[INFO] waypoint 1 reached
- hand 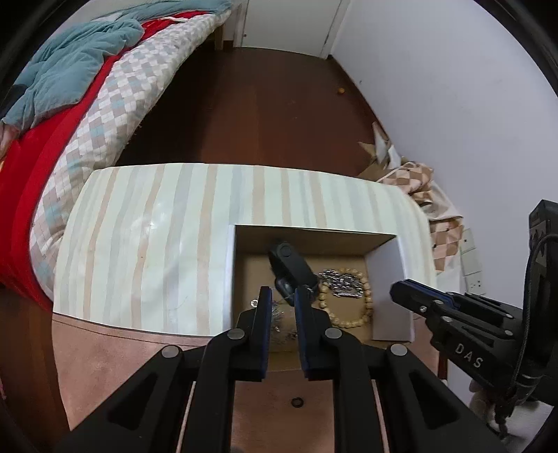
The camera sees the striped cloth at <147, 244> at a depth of 21.7 centimeters.
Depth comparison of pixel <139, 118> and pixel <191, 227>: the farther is pixel <139, 118>.
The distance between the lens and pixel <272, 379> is 19.2 centimeters.
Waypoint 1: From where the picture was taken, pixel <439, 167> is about 70.6 centimeters away.
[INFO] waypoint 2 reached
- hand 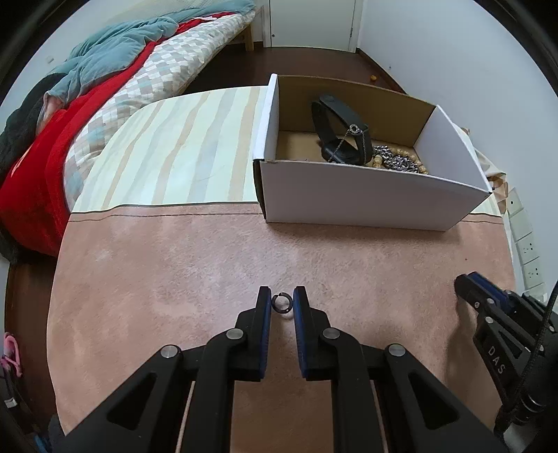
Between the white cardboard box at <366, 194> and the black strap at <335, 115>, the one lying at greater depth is the black strap.
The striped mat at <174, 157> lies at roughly 20.1 centimeters from the camera.
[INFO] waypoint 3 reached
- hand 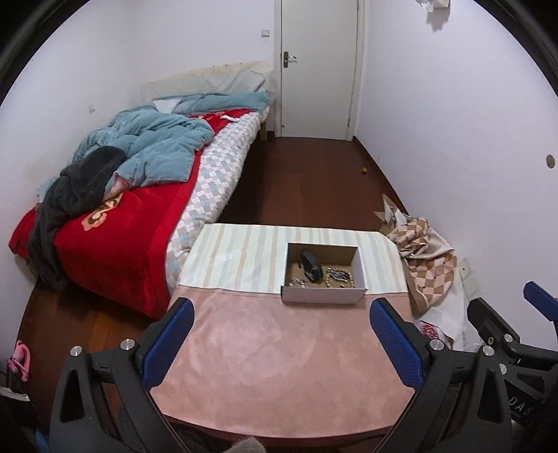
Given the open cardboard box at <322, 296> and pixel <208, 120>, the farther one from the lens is pixel <208, 120>.
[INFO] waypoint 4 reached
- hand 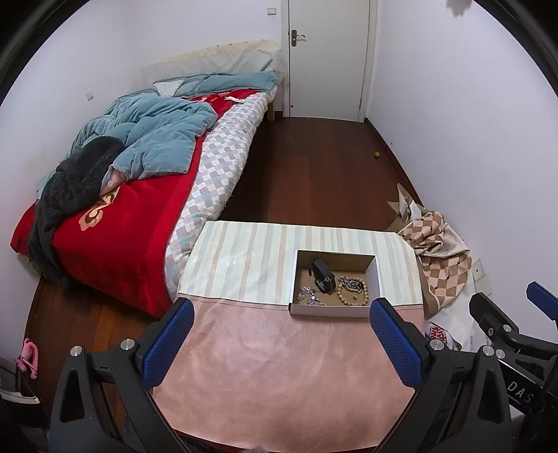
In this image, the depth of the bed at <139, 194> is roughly 58.9 centimeters.
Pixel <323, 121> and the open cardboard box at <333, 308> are 221.4 centimeters apart.
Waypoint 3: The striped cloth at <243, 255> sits 55.3 centimeters from the camera.
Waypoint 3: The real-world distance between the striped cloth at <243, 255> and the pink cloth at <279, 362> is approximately 28.6 centimeters.
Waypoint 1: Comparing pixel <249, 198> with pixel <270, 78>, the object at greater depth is pixel <270, 78>.
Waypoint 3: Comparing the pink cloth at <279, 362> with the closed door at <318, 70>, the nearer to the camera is the pink cloth.
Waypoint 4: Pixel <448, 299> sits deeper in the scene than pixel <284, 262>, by 12.1 centimeters.
